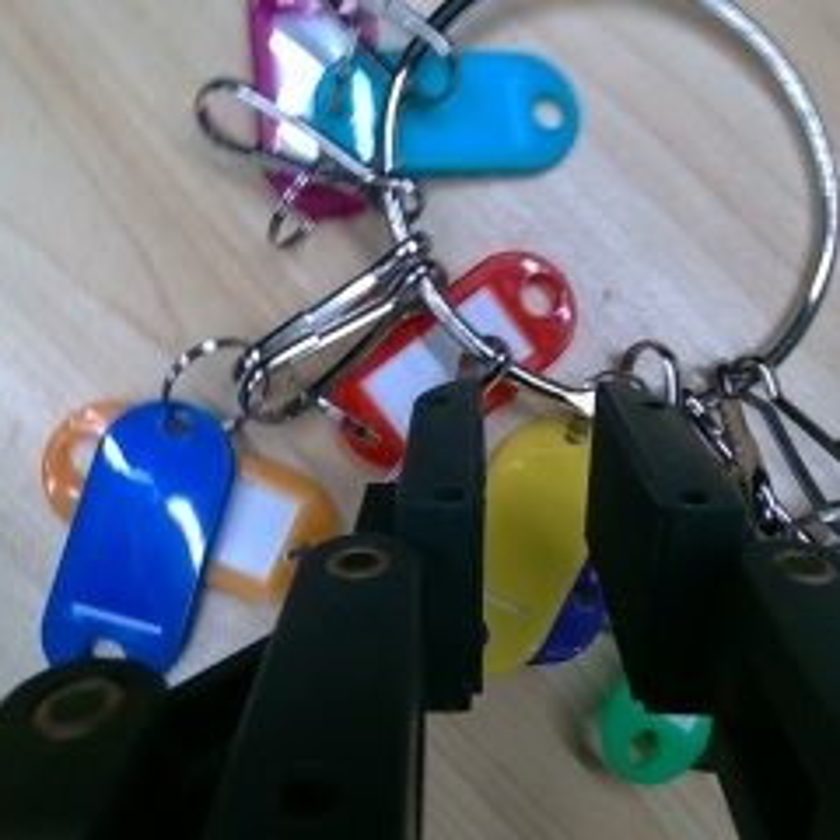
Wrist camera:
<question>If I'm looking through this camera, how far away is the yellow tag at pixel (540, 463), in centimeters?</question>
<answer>11.4 centimeters</answer>
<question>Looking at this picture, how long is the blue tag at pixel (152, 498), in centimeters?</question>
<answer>3.7 centimeters</answer>
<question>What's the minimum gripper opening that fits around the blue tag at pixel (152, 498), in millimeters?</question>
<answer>20 millimeters</answer>
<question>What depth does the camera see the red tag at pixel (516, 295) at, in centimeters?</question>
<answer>13.4 centimeters</answer>
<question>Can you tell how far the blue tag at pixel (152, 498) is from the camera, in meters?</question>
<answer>0.118 meters</answer>
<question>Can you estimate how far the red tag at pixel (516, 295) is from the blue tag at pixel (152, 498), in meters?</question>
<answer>0.069 meters</answer>
